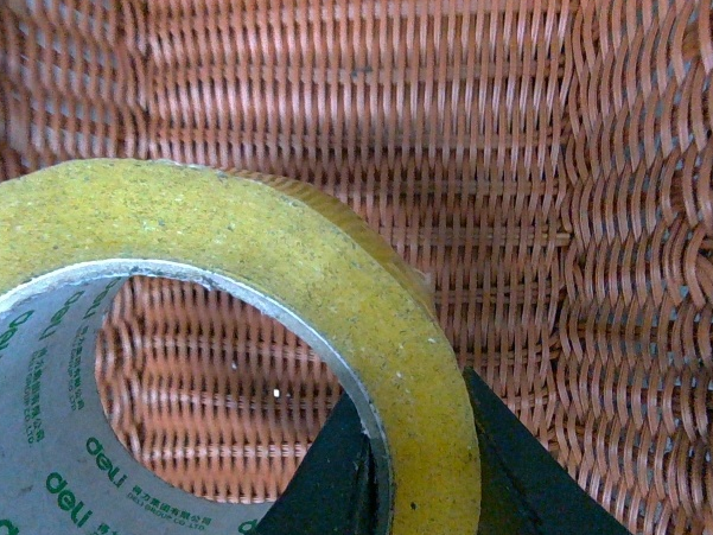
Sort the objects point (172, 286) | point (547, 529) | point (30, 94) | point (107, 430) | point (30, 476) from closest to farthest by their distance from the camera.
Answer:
point (547, 529)
point (30, 476)
point (107, 430)
point (30, 94)
point (172, 286)

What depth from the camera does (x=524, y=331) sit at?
0.590 feet

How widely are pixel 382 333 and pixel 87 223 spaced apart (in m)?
0.049

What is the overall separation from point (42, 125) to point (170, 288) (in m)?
0.073

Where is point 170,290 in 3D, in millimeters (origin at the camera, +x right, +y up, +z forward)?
(-77, -9, 194)

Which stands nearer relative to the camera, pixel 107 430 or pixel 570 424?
pixel 107 430

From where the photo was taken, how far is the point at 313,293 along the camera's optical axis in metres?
0.072

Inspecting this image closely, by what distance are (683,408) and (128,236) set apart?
153 millimetres

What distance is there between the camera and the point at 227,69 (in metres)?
0.190

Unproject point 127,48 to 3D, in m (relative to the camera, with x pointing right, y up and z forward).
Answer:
(-0.092, 0.088, 0.190)

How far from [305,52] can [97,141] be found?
0.087 m

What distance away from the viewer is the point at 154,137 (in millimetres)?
194

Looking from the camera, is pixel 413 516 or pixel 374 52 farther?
pixel 374 52

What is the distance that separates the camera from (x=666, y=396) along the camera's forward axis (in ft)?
0.462

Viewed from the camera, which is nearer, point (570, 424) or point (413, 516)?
point (413, 516)

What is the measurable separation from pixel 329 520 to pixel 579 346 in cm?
14.0

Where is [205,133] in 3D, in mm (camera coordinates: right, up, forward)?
(-61, 54, 193)

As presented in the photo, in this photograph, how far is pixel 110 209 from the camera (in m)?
0.073

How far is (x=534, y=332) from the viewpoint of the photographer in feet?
0.586

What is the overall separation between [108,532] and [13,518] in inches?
0.86

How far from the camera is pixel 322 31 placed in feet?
0.617

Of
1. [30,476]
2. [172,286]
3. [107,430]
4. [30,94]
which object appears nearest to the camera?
[30,476]

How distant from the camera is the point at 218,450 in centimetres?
19.1
